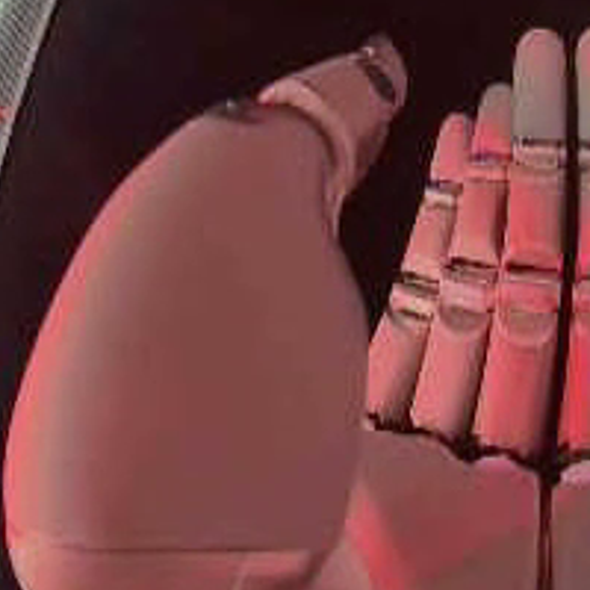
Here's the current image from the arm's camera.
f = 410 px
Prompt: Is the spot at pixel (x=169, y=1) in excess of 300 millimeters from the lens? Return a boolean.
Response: True

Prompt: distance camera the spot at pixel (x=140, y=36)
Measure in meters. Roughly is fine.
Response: Approx. 0.71 meters

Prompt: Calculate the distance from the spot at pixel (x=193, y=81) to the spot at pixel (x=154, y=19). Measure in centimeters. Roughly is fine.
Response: Approx. 20 centimeters

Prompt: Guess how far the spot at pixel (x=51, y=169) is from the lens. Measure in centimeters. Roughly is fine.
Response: Approx. 79 centimeters

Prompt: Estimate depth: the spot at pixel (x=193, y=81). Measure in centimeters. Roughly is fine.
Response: Approx. 63 centimeters

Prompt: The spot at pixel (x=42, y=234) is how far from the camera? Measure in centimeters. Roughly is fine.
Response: Approx. 77 centimeters

